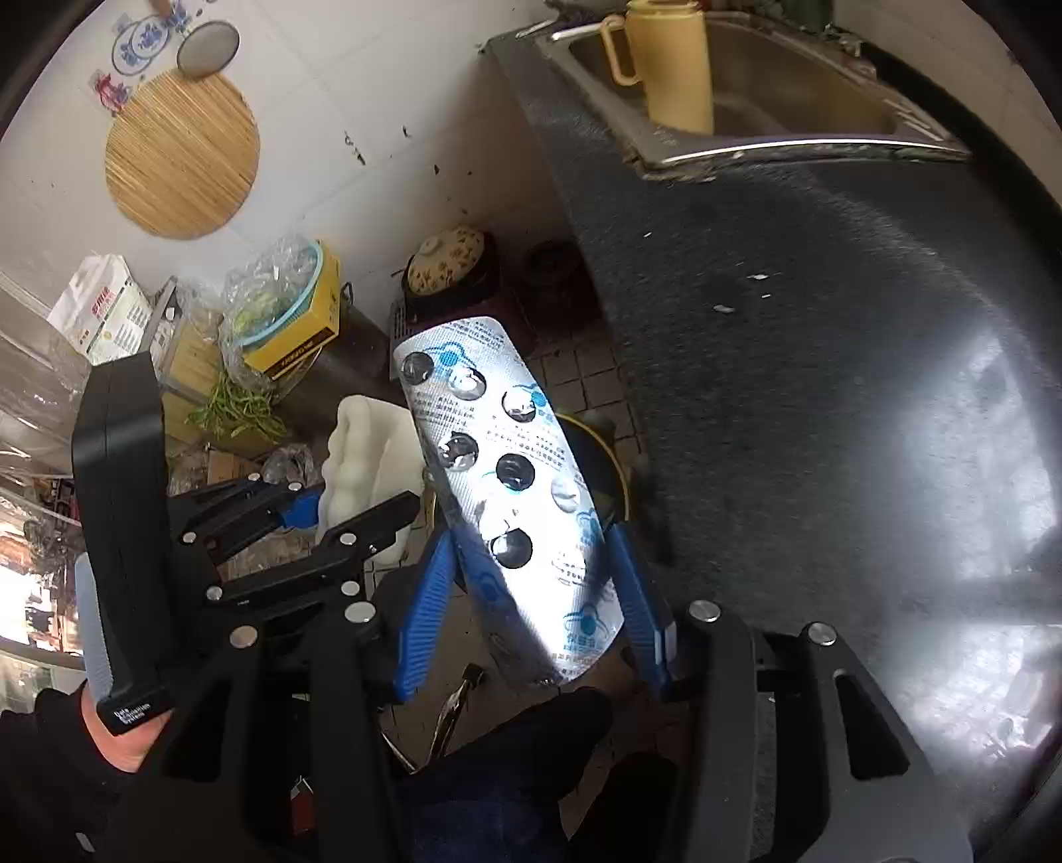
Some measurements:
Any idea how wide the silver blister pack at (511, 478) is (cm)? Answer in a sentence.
The width of the silver blister pack at (511, 478) is 4.1 cm.

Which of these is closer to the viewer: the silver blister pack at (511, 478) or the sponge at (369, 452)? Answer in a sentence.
In the comparison between the silver blister pack at (511, 478) and the sponge at (369, 452), the closer to the camera is the silver blister pack.

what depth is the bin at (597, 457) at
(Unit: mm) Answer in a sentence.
The estimated depth of the bin at (597, 457) from the camera is 471 mm.

